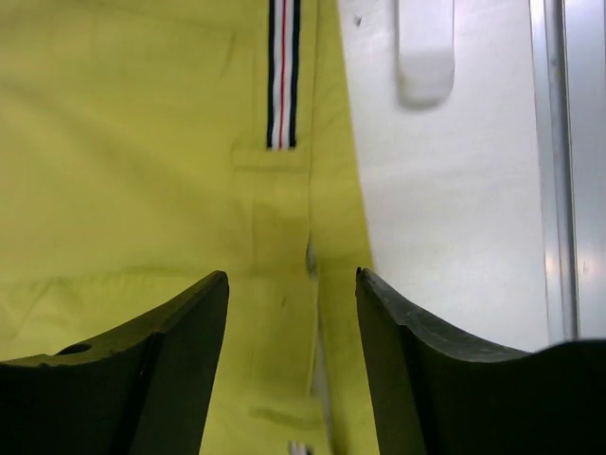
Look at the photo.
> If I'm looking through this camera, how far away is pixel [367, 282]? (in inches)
Around 5.0 inches.
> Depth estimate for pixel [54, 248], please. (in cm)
27.8 centimeters or so.
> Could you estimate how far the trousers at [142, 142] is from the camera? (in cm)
I'd estimate 26.1 centimeters.
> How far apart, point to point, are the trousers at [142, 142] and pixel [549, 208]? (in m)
It's about 0.273 meters.
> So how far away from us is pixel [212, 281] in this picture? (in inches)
Depth: 5.1 inches.
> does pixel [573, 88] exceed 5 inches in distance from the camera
Yes.
